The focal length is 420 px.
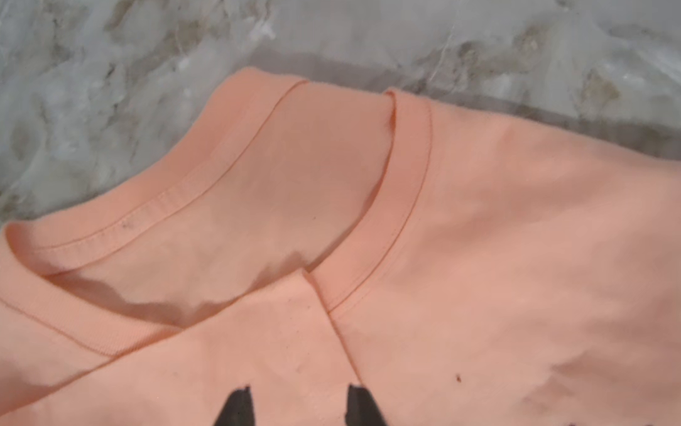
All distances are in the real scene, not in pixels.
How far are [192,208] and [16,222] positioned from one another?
7.6cm

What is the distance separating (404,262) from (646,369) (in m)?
0.10

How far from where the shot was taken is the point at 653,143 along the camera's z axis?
220 millimetres

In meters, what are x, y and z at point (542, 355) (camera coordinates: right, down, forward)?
(0.086, 0.057, 0.198)

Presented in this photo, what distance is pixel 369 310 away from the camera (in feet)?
0.63

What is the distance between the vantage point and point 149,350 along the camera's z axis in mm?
173

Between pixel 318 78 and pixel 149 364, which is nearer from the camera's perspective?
pixel 149 364

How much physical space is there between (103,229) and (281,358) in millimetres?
93

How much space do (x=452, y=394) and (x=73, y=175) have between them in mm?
190

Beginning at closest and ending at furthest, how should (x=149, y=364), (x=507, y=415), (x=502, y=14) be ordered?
1. (x=149, y=364)
2. (x=507, y=415)
3. (x=502, y=14)

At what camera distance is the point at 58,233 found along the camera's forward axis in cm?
17.4

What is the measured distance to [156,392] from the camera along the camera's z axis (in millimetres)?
174

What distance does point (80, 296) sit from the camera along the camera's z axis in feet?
0.57

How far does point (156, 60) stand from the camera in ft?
0.63

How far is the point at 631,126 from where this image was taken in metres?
0.22

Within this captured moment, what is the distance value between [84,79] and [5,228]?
0.231 ft

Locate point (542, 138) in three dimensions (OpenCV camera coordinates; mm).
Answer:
(90, -32, 199)

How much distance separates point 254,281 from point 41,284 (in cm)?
8.7

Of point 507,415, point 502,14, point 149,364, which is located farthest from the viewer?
point 502,14

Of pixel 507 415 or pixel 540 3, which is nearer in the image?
pixel 507 415

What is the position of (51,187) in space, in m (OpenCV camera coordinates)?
(-0.131, -0.011, 0.179)

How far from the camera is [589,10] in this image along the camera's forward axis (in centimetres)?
22.3
